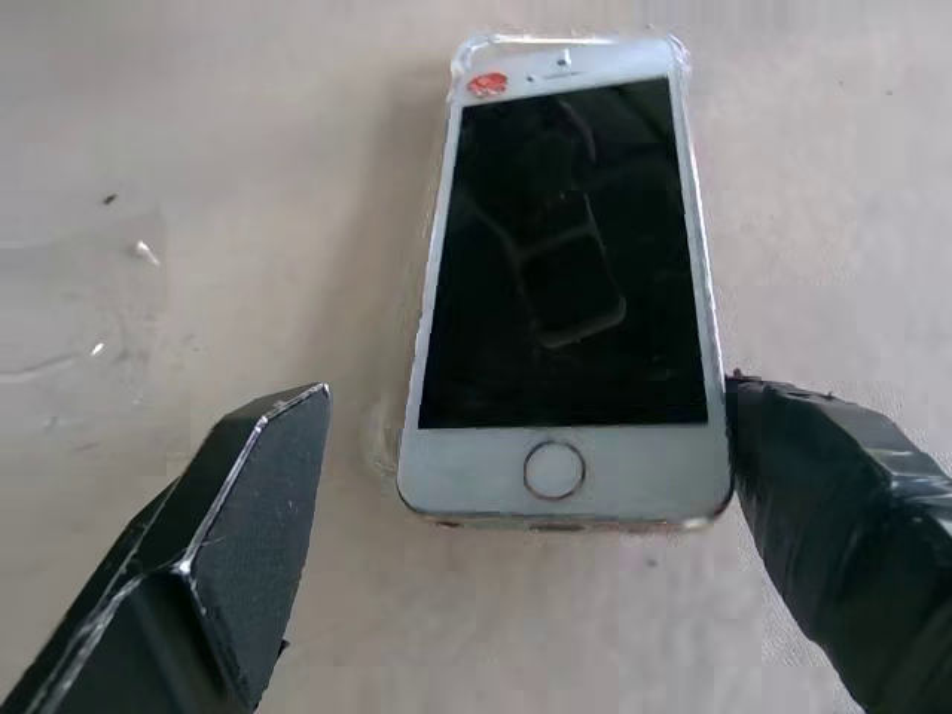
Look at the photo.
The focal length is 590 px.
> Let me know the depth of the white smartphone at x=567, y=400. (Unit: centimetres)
10.2 centimetres
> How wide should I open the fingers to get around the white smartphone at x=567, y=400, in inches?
2.2 inches
